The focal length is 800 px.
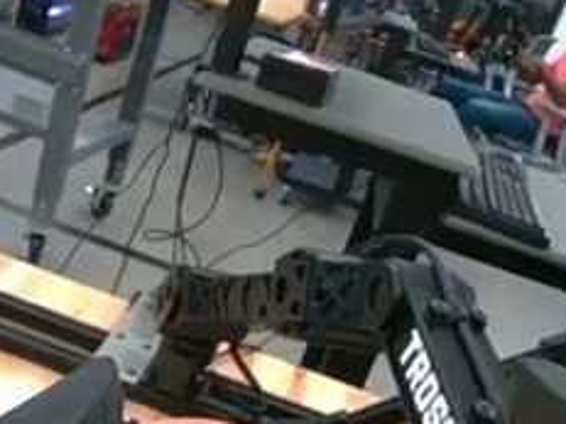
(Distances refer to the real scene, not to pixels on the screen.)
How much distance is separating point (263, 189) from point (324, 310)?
12.619 ft

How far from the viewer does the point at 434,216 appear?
1.316 meters

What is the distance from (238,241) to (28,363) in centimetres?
274.5

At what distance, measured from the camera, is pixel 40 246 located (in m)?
2.825

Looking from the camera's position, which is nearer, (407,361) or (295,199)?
(407,361)

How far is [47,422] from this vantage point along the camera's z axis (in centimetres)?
8.2

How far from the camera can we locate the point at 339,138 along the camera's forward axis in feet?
4.193

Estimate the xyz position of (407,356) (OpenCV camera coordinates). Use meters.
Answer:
(0.061, 0.071, 0.390)

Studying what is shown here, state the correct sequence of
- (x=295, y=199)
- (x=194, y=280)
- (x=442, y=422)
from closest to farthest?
(x=442, y=422)
(x=194, y=280)
(x=295, y=199)

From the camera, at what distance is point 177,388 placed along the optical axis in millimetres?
789

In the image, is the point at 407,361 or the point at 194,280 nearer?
the point at 407,361

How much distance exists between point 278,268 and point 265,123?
811mm

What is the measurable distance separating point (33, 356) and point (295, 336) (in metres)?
0.435

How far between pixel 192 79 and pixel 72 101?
142.0 centimetres

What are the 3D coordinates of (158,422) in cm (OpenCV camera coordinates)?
(-12.0, 20.1, 74.2)

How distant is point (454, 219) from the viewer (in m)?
1.323

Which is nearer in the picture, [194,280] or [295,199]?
[194,280]

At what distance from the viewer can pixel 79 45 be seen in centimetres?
256.0

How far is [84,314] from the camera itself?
2.991ft

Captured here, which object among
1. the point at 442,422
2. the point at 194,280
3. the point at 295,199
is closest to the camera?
the point at 442,422

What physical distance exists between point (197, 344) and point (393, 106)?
0.914 m

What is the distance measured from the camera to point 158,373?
0.791 meters

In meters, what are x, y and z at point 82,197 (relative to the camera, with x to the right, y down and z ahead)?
(-0.847, -0.058, 3.327)
